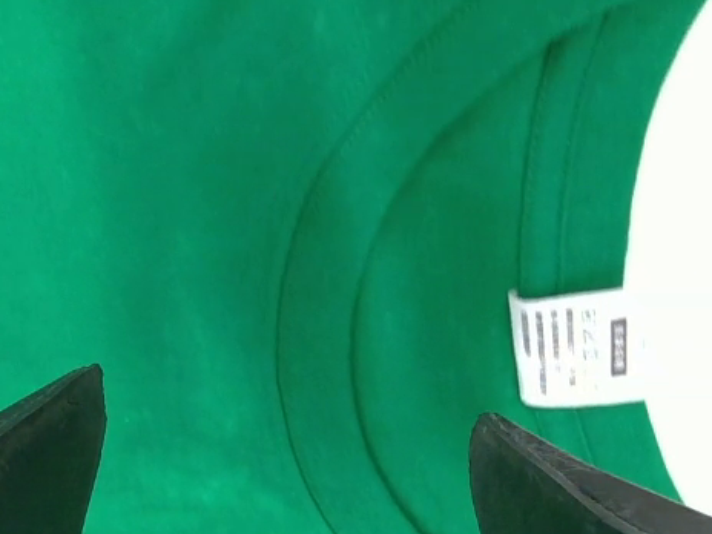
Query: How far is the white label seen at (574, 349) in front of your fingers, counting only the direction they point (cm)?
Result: Approximately 2.5 centimetres.
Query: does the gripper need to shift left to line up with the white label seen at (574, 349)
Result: no
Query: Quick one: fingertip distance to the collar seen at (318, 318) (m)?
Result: 0.037 metres, roughly.
